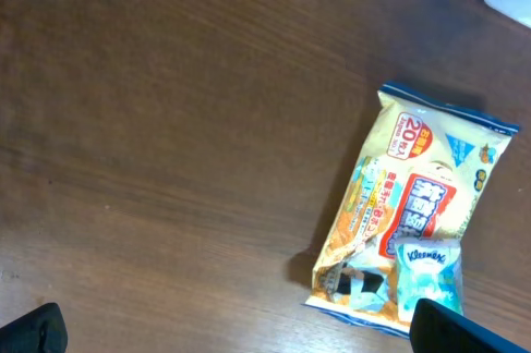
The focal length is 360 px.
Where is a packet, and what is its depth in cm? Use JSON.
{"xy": [434, 146], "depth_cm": 31.6}
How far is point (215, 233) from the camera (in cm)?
33.3
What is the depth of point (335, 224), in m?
0.338
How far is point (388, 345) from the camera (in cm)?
38.1
